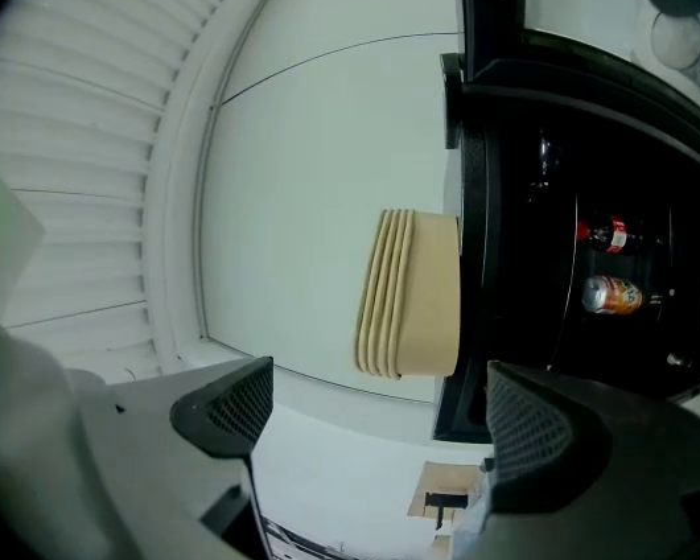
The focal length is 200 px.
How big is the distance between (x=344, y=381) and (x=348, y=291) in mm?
460

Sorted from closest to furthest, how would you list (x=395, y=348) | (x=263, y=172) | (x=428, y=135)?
(x=395, y=348)
(x=428, y=135)
(x=263, y=172)

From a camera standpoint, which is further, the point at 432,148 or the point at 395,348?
the point at 432,148

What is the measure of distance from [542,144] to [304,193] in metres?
0.900

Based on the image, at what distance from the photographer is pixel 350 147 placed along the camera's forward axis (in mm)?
758

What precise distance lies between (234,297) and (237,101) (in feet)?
4.487

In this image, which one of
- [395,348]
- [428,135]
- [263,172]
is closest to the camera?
[395,348]

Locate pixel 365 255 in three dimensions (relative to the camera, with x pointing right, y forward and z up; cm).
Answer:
(6.1, 80.4, 9.9)

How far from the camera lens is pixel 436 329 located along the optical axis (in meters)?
0.131

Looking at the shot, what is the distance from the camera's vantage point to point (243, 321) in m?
1.164

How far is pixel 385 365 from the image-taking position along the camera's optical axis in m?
0.137

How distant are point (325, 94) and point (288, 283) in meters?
0.975

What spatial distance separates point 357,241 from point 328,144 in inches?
18.71

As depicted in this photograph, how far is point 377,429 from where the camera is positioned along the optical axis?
0.699m

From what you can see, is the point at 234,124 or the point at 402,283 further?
the point at 234,124

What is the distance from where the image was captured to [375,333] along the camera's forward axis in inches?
5.48

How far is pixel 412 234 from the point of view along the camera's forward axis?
0.163 metres

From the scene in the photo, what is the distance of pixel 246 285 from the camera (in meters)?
1.108

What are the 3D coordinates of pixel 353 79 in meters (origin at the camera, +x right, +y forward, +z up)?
(-0.011, 0.699, 0.961)

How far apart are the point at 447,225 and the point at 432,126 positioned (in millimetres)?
753

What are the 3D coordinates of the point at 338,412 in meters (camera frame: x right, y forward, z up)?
(-0.059, 0.799, -0.582)

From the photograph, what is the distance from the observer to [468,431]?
0.174 m

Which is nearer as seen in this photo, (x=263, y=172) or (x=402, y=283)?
(x=402, y=283)
